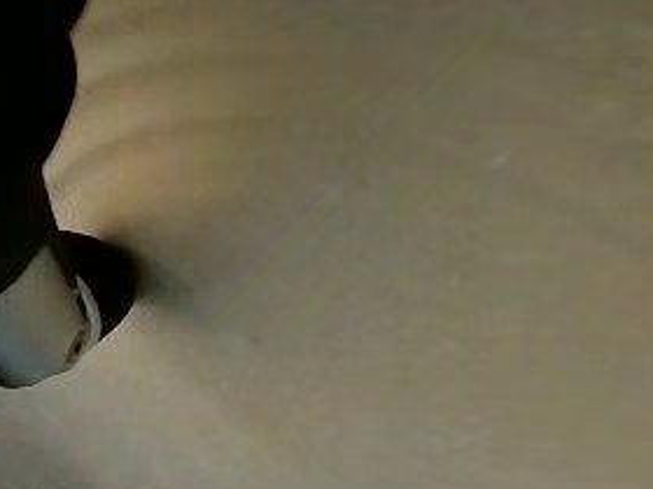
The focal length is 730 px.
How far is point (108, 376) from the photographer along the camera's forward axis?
130 millimetres

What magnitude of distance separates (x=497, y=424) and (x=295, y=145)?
0.159ft

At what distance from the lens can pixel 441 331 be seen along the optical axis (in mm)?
107

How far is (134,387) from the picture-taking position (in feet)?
0.42

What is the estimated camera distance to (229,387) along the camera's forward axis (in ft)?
0.40

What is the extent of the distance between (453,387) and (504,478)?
1.5 cm

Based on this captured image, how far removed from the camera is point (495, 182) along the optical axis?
0.10 metres

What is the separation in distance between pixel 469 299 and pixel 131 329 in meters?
0.06

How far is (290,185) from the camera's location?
100mm

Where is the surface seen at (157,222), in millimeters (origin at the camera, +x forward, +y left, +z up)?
(112, 26, 4)

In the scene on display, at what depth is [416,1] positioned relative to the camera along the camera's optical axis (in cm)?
8.0

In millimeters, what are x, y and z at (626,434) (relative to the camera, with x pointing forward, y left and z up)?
(105, -38, -25)

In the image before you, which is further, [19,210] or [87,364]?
[87,364]

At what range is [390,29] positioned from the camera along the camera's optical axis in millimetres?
85

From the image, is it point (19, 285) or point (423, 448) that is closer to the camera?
point (19, 285)

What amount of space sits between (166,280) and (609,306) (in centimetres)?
6.1

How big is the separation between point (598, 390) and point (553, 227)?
2.4 cm

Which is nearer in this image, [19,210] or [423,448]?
[19,210]

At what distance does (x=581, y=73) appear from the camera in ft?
0.28

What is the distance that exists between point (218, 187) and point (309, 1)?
31 mm

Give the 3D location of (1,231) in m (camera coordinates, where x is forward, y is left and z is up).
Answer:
(0.070, 0.032, 0.002)
